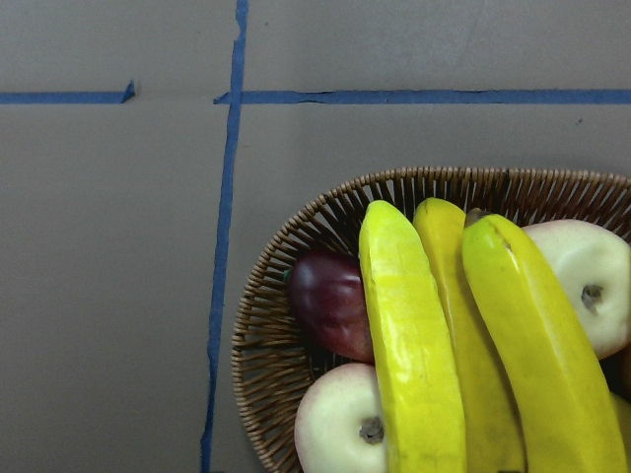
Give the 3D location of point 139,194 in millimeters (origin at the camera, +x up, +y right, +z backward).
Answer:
(31, -138, -355)

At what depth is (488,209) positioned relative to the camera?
288 mm

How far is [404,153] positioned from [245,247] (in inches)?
5.26

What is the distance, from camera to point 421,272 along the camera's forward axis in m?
0.230

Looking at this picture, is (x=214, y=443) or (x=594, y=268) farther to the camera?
(x=214, y=443)

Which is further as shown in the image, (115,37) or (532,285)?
(115,37)

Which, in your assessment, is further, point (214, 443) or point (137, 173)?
point (137, 173)

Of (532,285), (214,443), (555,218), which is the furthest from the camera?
(214,443)

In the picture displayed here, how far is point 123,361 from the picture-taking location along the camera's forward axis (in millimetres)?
348

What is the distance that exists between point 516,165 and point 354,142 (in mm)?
111

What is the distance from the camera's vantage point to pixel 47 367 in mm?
358

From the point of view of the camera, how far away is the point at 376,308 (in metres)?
0.224

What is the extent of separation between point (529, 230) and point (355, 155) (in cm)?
13.0

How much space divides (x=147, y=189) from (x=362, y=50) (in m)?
0.193

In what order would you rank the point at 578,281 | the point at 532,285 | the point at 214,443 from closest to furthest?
the point at 532,285
the point at 578,281
the point at 214,443

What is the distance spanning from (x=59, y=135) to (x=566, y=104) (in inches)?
15.06

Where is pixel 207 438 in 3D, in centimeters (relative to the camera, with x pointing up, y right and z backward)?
(-14.8, -8.0, -33.2)

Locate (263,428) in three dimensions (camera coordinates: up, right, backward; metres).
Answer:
(-0.121, -0.033, -0.285)

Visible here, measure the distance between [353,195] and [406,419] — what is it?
0.136 metres

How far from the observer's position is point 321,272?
268mm

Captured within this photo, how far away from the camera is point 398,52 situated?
0.328m

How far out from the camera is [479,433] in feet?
0.684

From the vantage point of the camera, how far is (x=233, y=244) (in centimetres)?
33.9
